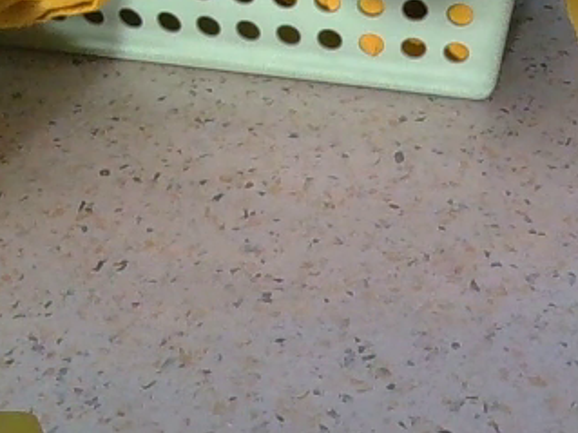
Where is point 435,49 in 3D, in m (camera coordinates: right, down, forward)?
(0.050, -0.057, 0.236)

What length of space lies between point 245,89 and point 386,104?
0.053 meters

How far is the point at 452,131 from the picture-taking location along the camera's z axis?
244 mm

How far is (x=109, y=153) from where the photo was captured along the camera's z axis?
0.823 ft

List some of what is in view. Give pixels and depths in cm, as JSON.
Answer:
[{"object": "pale green perforated basket", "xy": [350, 19], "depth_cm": 23.5}, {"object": "speckled tabletop", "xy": [404, 310], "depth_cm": 19.8}]

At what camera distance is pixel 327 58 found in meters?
0.252

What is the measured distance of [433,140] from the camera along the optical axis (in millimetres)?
242

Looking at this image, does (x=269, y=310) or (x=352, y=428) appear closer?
(x=352, y=428)

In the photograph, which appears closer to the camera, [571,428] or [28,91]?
[571,428]

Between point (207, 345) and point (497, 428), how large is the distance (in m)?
0.080

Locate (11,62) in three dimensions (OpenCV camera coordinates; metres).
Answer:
(-0.107, -0.060, 0.290)

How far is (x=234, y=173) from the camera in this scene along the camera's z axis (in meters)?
0.239

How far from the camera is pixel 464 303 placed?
0.646ft

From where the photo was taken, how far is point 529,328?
189 millimetres

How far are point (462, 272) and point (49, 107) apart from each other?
16.3 cm

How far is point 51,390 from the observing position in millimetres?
193

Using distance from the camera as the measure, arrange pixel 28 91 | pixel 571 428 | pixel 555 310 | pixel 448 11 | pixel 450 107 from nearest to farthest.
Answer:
pixel 571 428 < pixel 555 310 < pixel 448 11 < pixel 450 107 < pixel 28 91

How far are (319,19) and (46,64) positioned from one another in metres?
0.115
